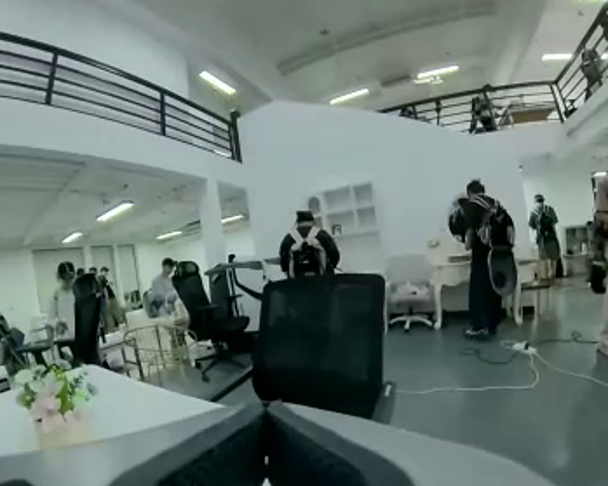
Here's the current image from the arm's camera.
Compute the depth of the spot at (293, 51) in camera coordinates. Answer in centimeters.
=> Depth: 585 centimeters.
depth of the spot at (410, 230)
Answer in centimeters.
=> 329 centimeters.
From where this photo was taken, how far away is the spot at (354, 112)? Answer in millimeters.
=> Roughly 3604 millimeters from the viewpoint.
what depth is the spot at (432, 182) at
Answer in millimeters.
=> Roughly 3223 millimeters.
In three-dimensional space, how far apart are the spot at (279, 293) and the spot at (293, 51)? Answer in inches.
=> Roughly 273 inches.
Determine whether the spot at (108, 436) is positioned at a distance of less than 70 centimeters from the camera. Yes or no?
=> yes
